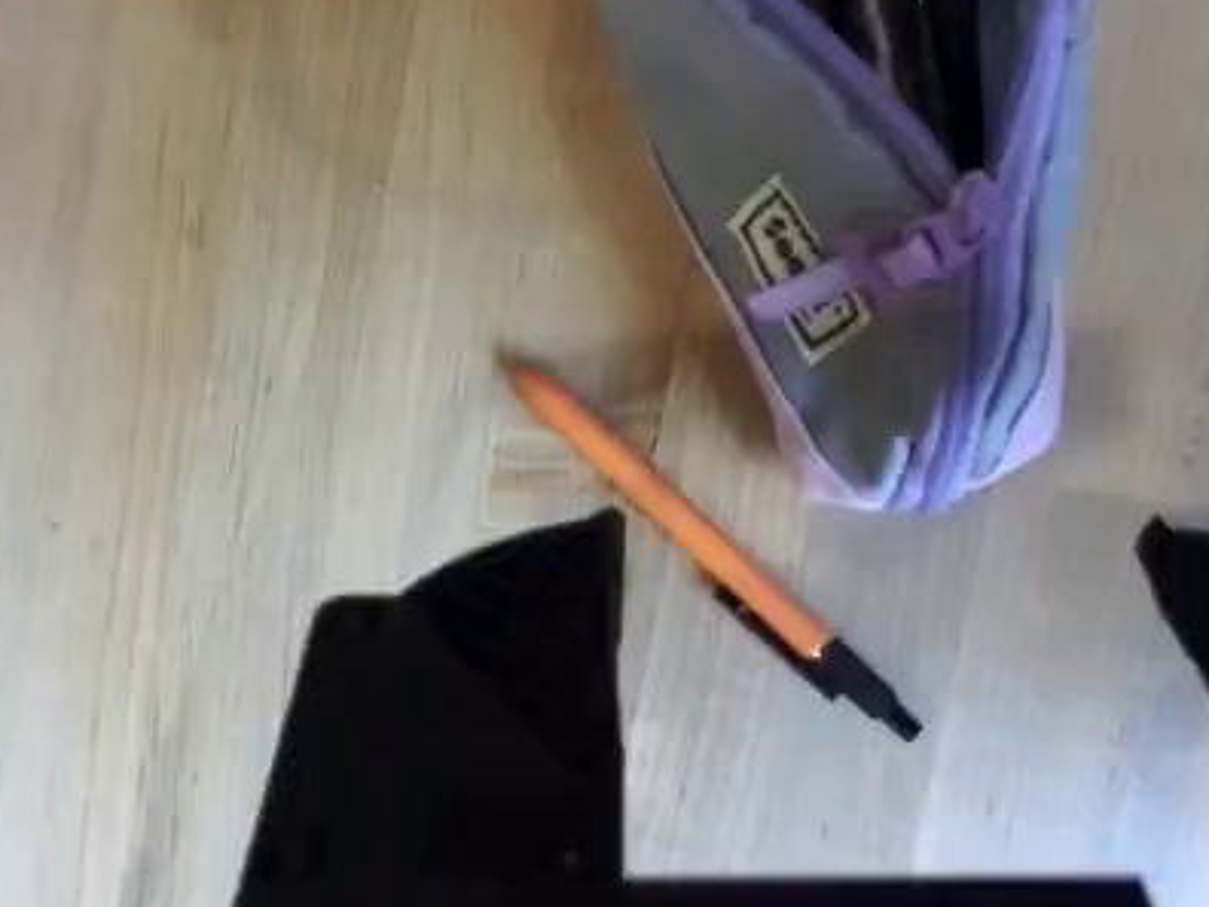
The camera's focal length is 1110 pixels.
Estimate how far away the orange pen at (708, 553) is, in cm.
30.9
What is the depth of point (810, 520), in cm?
30.9
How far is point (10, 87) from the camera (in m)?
0.34
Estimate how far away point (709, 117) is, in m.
0.27
